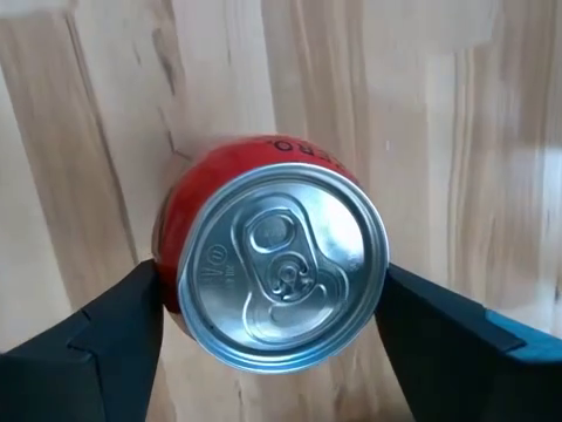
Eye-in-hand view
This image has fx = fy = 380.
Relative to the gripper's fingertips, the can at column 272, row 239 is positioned 0cm left, 2cm up and 2cm back.
